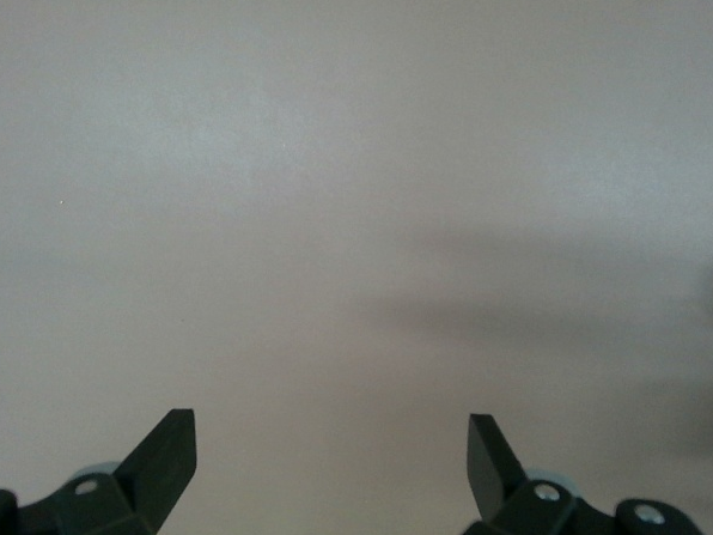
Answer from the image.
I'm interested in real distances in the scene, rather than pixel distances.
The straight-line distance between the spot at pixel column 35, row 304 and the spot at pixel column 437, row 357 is 524 mm.
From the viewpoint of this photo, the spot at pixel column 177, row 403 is 617 mm away.
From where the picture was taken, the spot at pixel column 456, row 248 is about 574 mm away.
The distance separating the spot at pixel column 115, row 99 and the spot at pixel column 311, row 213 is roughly 272 mm.
